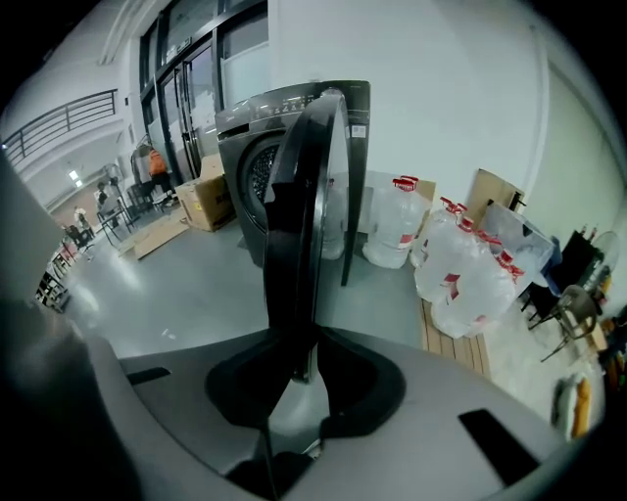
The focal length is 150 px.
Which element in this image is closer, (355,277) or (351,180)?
(351,180)

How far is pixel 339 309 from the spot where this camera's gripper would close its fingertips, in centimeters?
61.0

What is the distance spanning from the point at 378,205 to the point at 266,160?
57.7cm

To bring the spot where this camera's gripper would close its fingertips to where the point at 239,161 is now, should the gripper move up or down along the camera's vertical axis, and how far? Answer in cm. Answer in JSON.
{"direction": "up", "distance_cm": 40.2}

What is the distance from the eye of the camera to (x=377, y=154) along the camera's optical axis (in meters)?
0.908

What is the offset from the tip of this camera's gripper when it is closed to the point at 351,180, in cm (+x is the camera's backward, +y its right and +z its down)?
(-29.9, 12.2, -26.8)

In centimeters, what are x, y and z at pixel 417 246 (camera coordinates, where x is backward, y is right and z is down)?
(-87.7, 71.1, -4.8)

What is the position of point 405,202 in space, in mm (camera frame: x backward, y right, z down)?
(-625, 446, -246)

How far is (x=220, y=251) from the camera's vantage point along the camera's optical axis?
1002 mm

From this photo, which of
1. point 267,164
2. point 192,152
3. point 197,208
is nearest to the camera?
point 267,164

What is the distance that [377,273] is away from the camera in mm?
799

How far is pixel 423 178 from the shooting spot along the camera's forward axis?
0.883 metres

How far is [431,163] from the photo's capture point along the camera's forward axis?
79.9cm

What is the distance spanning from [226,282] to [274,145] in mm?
740

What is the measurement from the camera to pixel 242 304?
0.673 m

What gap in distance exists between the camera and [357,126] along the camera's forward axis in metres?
0.317

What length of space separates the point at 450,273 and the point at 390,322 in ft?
1.285

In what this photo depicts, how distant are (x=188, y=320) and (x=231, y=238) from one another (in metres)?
0.723

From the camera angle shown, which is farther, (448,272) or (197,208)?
(197,208)

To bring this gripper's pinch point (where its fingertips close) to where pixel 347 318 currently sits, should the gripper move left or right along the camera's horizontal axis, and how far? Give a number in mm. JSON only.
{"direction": "right", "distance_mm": 167}

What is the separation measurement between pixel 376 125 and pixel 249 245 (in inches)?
45.23

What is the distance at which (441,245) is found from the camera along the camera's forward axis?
61.4 cm

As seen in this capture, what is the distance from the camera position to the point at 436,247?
64.4 cm

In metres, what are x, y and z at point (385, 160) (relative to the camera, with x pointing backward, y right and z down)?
(-0.919, 0.535, -0.676)

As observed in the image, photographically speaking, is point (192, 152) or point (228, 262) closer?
point (228, 262)

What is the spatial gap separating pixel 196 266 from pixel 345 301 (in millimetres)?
996

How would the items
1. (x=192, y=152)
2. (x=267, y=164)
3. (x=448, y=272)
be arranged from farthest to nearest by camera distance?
(x=192, y=152) > (x=448, y=272) > (x=267, y=164)
